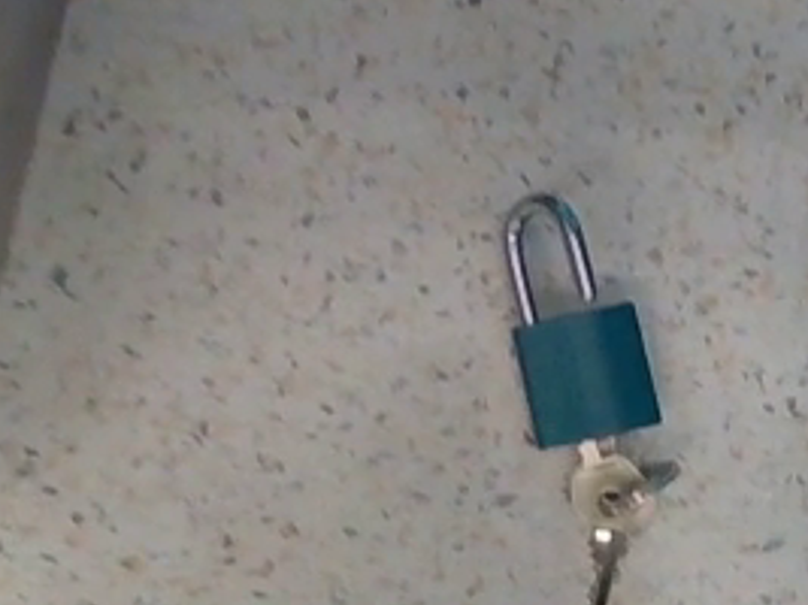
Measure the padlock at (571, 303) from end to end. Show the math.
Actual size ≈ 4.8 cm
Opposite edges: (548, 195), (601, 440)
Apparent size = sqrt((601 - 548)^2 + (440 - 195)^2) = 251 px
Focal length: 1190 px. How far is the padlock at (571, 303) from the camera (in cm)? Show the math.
Distance from the camera = focal length * actual size / apparent size = 1190 * 4.8 / 251 = 22.8 cm
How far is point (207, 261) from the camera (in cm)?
23.9
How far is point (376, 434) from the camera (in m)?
0.234
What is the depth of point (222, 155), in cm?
24.3
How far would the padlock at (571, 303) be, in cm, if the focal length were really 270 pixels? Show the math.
Distance from the camera = focal length * actual size / apparent size = 270 * 4.8 / 251 = 5.2 cm
